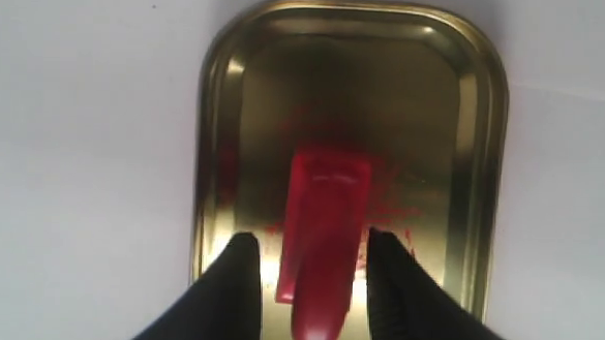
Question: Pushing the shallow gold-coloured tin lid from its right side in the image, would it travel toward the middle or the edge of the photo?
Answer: the middle

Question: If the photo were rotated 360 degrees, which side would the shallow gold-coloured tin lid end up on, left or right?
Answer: right

